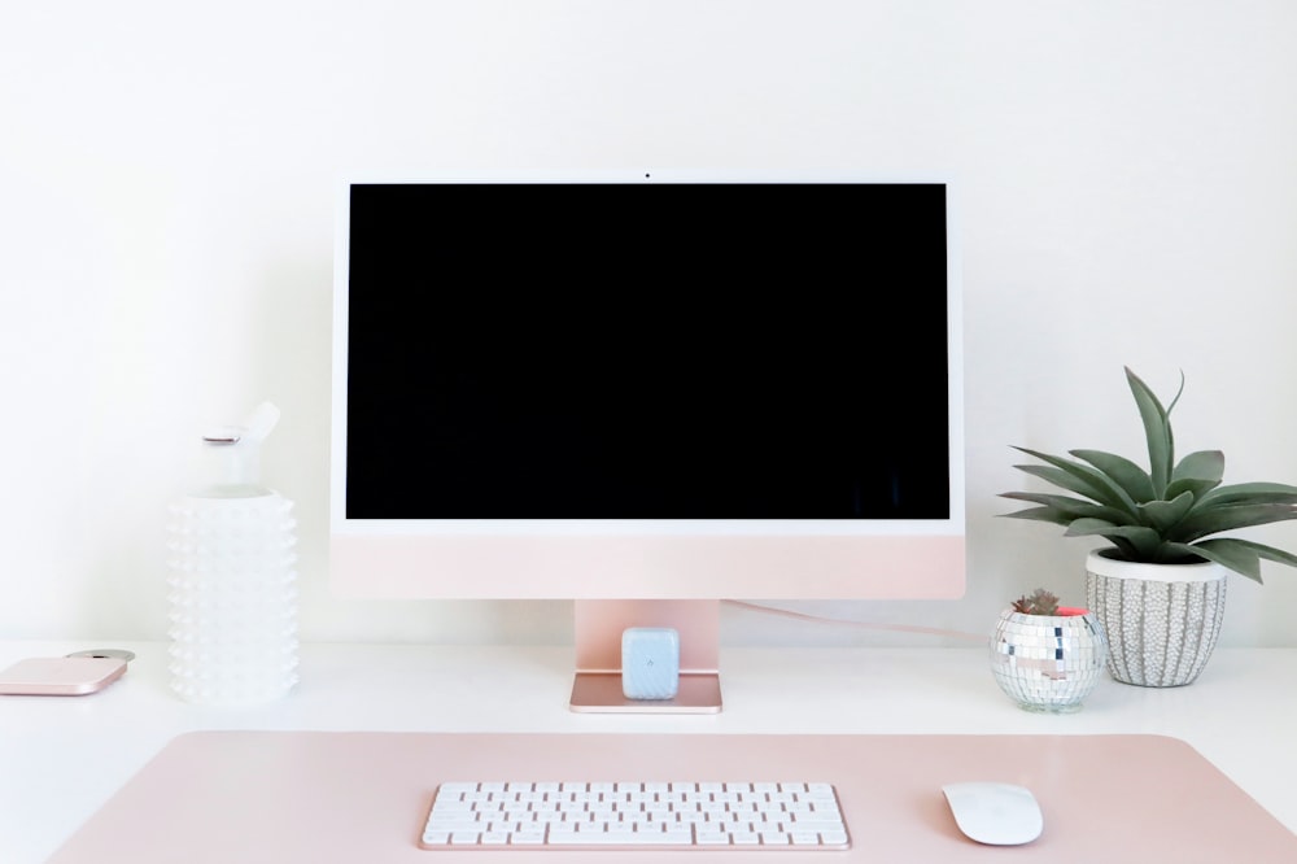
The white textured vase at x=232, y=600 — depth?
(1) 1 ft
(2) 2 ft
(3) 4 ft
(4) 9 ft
(3) 4 ft
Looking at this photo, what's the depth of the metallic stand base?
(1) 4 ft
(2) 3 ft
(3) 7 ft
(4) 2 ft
(1) 4 ft
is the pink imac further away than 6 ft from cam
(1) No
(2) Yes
(1) No
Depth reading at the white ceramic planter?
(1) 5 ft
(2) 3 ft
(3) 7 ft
(1) 5 ft
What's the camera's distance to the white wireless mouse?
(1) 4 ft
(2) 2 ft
(1) 4 ft
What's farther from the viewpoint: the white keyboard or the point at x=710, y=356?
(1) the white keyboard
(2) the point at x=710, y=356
(2) the point at x=710, y=356
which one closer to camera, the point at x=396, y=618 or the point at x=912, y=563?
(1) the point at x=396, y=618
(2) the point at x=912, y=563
(2) the point at x=912, y=563
